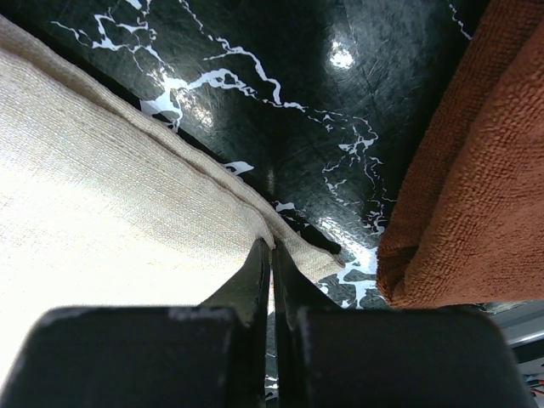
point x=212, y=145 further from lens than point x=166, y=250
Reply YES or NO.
NO
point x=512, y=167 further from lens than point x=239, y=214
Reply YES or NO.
NO
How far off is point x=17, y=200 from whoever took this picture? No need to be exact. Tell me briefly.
Point x=17, y=200 has a depth from the camera of 0.13 meters.
